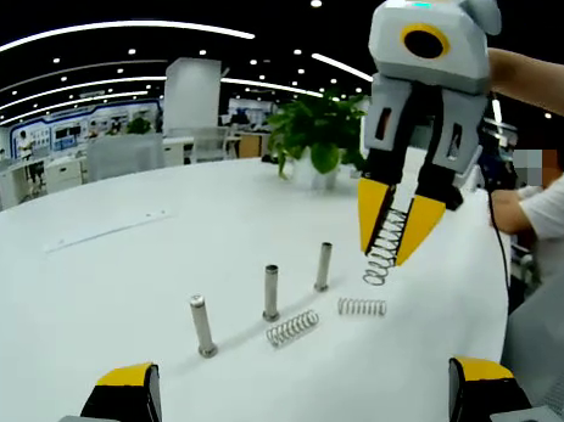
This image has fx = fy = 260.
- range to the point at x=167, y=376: 16 centimeters
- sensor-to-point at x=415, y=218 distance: 14 centimeters
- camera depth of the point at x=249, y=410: 14 centimeters
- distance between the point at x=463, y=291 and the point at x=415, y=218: 25 centimeters
